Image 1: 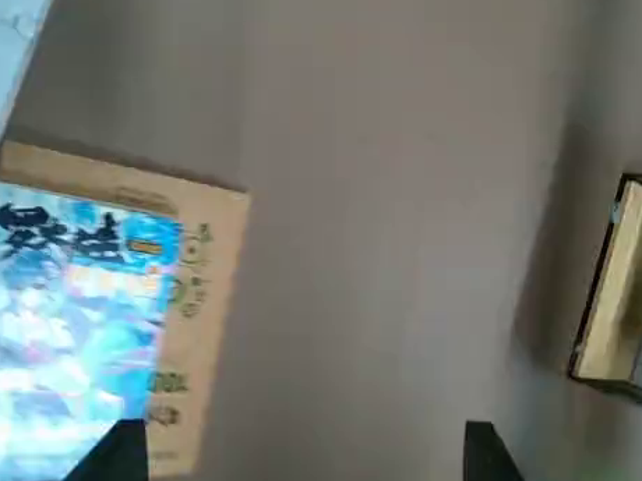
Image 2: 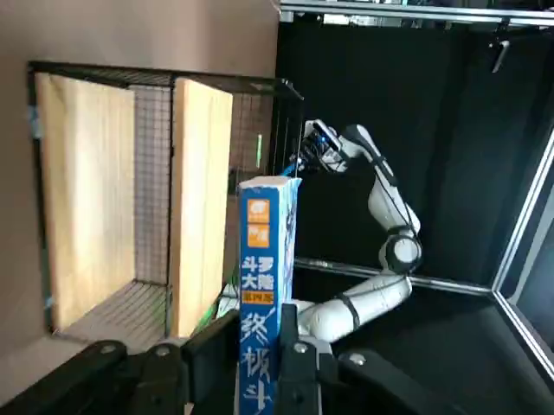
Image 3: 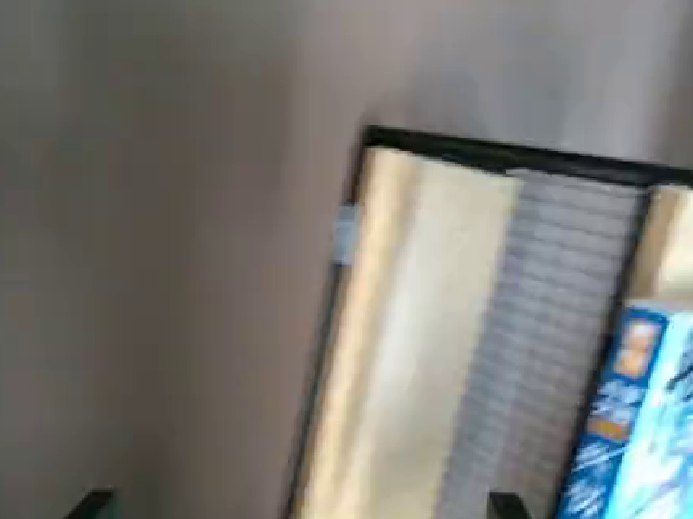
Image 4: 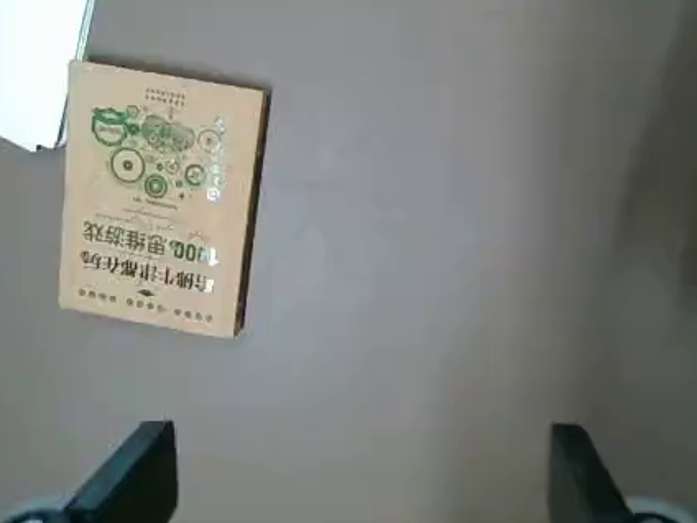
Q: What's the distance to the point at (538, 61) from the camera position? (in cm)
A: roughly 52.1 cm
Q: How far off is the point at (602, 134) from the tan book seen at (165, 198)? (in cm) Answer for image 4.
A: roughly 38.8 cm
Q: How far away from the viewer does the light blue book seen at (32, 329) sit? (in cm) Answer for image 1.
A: roughly 34.3 cm
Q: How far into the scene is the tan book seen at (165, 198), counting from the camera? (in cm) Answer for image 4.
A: roughly 58.1 cm
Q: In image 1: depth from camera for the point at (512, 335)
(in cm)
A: roughly 66.1 cm
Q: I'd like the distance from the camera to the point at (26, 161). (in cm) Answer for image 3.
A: roughly 21.7 cm
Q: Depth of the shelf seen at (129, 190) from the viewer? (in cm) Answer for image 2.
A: roughly 48.9 cm
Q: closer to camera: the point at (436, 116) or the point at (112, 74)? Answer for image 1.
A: the point at (112, 74)
